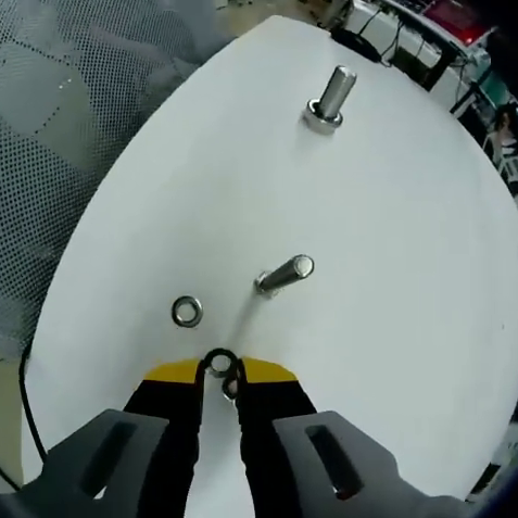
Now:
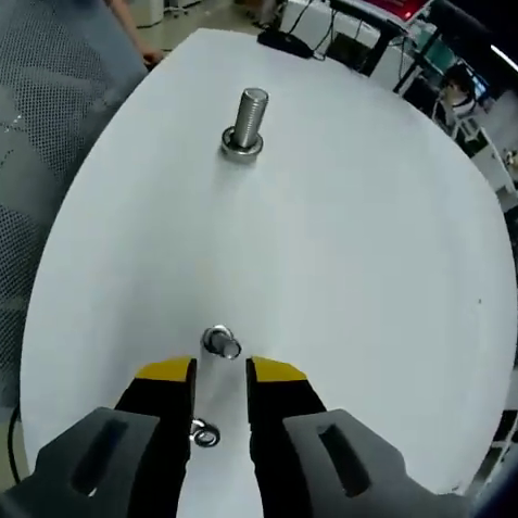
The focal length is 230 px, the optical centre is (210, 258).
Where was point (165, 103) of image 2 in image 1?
[247, 70]
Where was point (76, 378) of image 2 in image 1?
[112, 315]
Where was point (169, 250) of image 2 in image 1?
[249, 193]
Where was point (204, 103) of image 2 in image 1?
[284, 77]
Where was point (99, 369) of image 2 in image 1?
[144, 308]
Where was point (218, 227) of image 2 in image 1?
[298, 183]
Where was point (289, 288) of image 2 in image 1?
[358, 256]
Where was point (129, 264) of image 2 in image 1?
[204, 199]
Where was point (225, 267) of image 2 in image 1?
[302, 221]
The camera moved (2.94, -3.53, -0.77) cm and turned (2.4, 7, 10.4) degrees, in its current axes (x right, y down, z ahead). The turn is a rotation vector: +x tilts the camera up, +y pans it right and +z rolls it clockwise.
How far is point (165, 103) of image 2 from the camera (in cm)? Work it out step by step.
Same point in image 1: (247, 70)
Lens distortion: too large to triangulate
Estimated depth ≈ 21.4 cm
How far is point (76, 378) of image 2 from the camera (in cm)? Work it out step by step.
Same point in image 1: (112, 315)
Lens distortion: too large to triangulate
Estimated depth ≈ 13.4 cm
